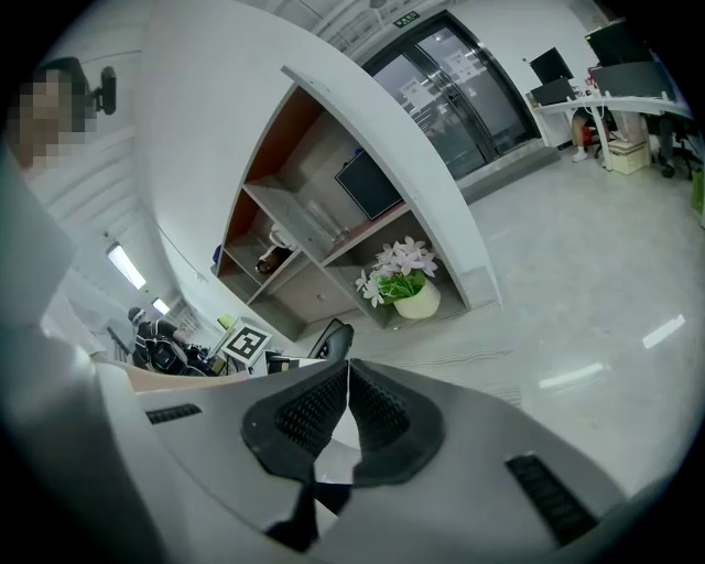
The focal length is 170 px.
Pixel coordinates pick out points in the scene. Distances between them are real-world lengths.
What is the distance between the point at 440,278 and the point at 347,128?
430 mm

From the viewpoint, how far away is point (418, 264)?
0.347 meters

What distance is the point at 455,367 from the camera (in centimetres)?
27.1

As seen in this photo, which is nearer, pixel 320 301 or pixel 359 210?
pixel 359 210

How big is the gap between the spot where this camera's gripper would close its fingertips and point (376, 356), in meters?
0.373

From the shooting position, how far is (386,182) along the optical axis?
0.273 meters

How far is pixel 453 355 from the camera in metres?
0.293

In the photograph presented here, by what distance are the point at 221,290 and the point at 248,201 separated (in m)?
1.384

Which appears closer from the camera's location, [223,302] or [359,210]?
[359,210]

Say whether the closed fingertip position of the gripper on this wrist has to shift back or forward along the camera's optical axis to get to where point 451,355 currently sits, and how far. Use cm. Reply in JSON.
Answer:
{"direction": "forward", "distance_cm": 18.9}

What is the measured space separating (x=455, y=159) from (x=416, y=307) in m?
2.946

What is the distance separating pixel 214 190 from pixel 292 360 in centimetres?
84.2

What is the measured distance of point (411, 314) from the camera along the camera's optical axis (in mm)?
435

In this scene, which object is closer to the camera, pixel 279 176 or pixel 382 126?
pixel 382 126

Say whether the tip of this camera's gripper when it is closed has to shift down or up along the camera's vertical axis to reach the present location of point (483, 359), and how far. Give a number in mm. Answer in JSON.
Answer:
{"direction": "down", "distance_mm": 94}

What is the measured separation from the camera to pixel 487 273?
36.9 centimetres

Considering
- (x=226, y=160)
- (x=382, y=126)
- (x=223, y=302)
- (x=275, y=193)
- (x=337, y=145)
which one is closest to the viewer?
(x=382, y=126)

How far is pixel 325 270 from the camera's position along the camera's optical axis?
413 mm

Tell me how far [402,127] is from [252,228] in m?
0.609

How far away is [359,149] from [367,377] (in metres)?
0.410

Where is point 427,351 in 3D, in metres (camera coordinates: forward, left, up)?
(0.340, -0.170, -0.163)

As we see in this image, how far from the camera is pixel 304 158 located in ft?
1.189

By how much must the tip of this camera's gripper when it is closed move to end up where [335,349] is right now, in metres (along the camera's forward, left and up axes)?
(0.179, 0.024, -0.073)

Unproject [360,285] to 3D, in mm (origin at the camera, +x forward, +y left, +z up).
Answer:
(450, -22, -17)

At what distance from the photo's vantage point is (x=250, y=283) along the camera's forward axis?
2.703ft

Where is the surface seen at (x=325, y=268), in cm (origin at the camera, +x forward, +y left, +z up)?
(41.4, 6.8, 2.9)

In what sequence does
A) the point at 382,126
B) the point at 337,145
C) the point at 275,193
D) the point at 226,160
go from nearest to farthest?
the point at 382,126
the point at 337,145
the point at 275,193
the point at 226,160
